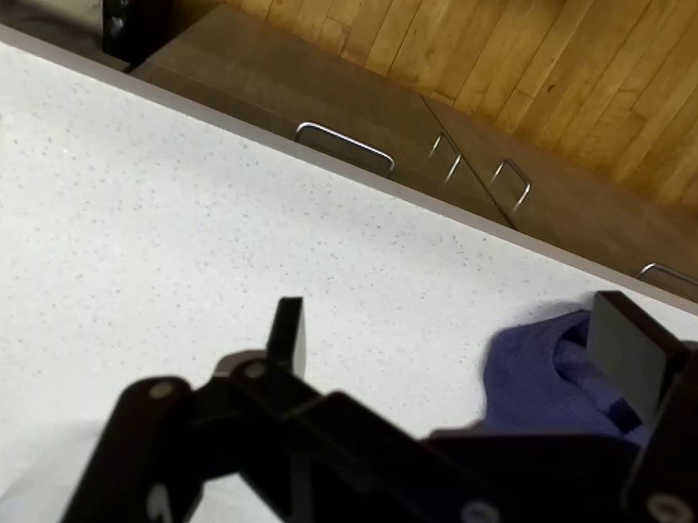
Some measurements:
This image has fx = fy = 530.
At what distance from the camera does the crumpled dark-blue fabric cloth located at column 524, row 382 appear? In cm, please.
=> 49.1 centimeters.
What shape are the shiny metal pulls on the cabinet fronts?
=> Slim bars with bent ends
Find the distance between the point at column 459, row 101 and the camera. In cm, please.
=> 126.6 centimeters.
Work out how far the point at column 642, row 42 is from the camera's viewpoint. In cm, please.
=> 122.9 centimeters.
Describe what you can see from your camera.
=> Your dark gripper is open above a pale, speckled countertop, with some soft blue material beside one finger. Beyond the counter's edge are brown cabinet fronts with metal pulls, and past them a wooden plank floor.
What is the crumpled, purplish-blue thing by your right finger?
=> A piece of fabric
please estimate depth for the point at column 217, row 327
In cm, please.
=> 47.1 centimeters.
